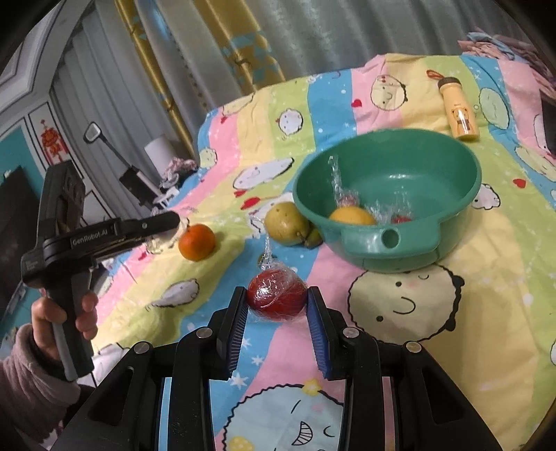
Q1. Would placing the orange seen at (197, 243) require more free space than placing the red fruit seen at (277, 293)?
A1. yes

Q2. If the length of the red fruit seen at (277, 293) is found by multiplying the length of the orange seen at (197, 243) by some factor, would a factor bigger than 1 be wrong?
A2. yes

Q3. When pixel columns are numbered from the right, which object has the smaller column index, the orange seen at (197, 243) or the yellow fruit seen at (348, 215)?
A3. the yellow fruit

Q4. Treating the image as a 2D array with row 0 at the bottom, is the red fruit seen at (277, 293) in a higher-numbered row than the yellow fruit seen at (348, 215)?
A4. no

Q5. Is it correct to say that the yellow fruit seen at (348, 215) sits farther from the camera than the orange seen at (197, 243)?
A5. no

